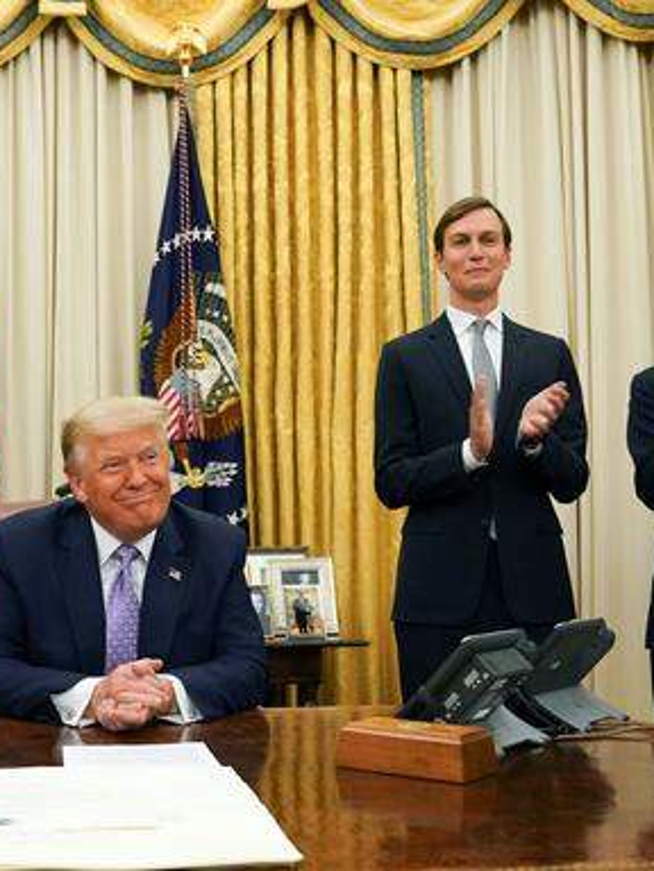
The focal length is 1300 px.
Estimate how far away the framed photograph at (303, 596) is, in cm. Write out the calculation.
Endpoints: (303, 556), (303, 633)
Physical size ≈ 26.6 cm
Size in the image = 633 - 556 = 77 px
Distance from the camera = focal length · physical size / size in the image = 1300 · 26.6 / 77 = 449.1 cm
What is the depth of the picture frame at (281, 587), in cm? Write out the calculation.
Endpoints: (281, 548), (281, 635)
Physical size ≈ 30.0 cm
Size in the image = 635 - 548 = 87 px
Distance from the camera = focal length · physical size / size in the image = 1300 · 30.0 / 87 = 448.3 cm
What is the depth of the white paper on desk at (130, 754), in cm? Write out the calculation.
Endpoints: (60, 755), (213, 753)
Physical size ≈ 20.8 cm
Size in the image = √((213 - 60)² + (755 - 753)²) = 153 px
Distance from the camera = focal length · physical size / size in the image = 1300 · 20.8 / 153 = 176.7 cm
